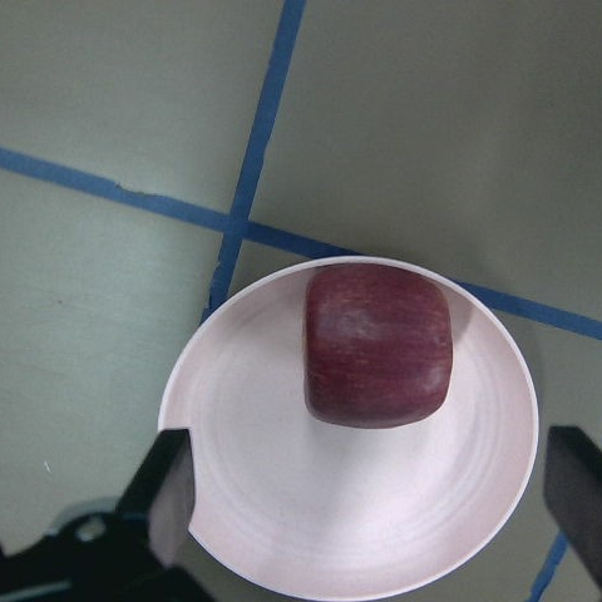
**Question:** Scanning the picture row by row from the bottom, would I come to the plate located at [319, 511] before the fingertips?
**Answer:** yes

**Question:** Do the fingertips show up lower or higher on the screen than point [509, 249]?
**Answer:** lower

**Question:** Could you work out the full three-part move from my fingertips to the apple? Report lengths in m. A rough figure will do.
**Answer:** 0.01 m to the right; 0.01 m up; 0.08 m forward

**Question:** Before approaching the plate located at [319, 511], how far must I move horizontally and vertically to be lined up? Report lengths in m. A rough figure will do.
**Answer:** 0.02 m to the left; 0.12 m down

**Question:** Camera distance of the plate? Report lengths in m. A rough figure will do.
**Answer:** 0.34 m

